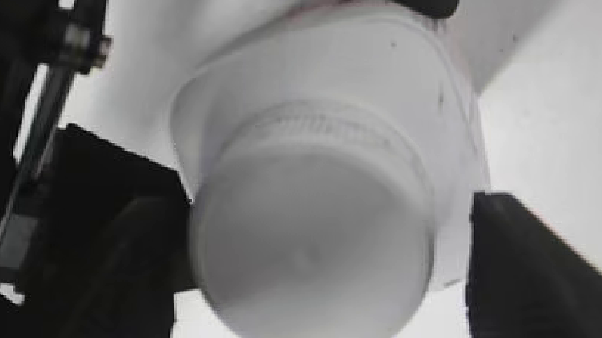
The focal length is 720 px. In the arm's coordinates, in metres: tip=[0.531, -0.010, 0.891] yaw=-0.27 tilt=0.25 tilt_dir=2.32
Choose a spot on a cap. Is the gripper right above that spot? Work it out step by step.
Cap: at (313, 266)
Going straight down, the gripper lands at: (322, 250)
Error right in the picture ~ -0.001 m
Error up in the picture ~ 0.002 m
Picture right, in the arm's axes = (cos(yaw), sin(yaw)) = (cos(-0.27), sin(-0.27)) = (0.964, -0.267)
Picture up, in the arm's axes = (-sin(yaw), cos(yaw)) = (0.267, 0.964)
Move = error right * picture right + error up * picture up = -0.001 * (0.964, -0.267) + 0.002 * (0.267, 0.964) = (0.000, 0.002) m
Goal = tip + move = (0.531, -0.010) + (0.000, 0.002) = (0.531, -0.008) m
Length of the move = sqrt(0.000**2 + 0.002**2) = 0.002 m
Lined up (within 0.02 m)? 0.002 < 0.02, so yes
